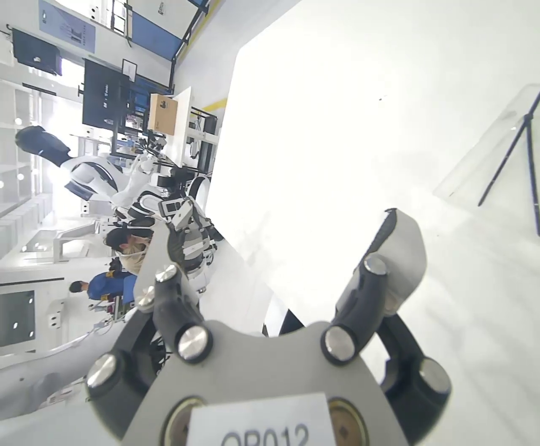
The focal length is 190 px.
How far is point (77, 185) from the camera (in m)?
1.267
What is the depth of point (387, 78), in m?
0.247
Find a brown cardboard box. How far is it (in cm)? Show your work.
Pixel: (162, 120)
Opposite edges: (160, 132), (164, 96)
Span in pixels = √((164 - 160)² + (132 - 96)²) = 36 px
Actual span ≈ 26.9 cm
Distance = focal length · actual span / span in pixels = 190 · 26.9 / 36 = 142.0 cm
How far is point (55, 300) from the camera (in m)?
3.499
